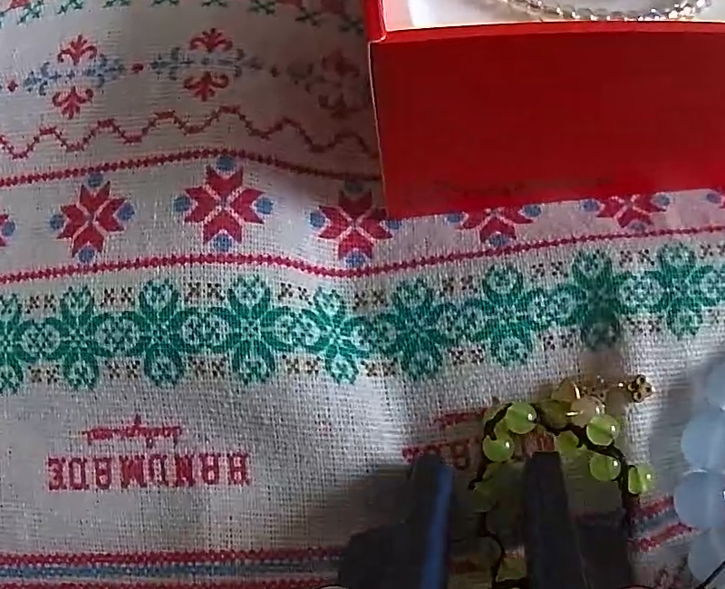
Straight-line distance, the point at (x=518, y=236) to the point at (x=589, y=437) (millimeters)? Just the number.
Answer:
42
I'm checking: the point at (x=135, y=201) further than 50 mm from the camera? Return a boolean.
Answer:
true
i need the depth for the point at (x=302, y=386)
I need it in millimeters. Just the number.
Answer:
120
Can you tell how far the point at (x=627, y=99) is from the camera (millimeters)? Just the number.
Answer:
97
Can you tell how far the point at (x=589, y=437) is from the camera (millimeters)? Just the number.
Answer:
115
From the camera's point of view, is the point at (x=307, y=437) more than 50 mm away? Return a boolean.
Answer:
true
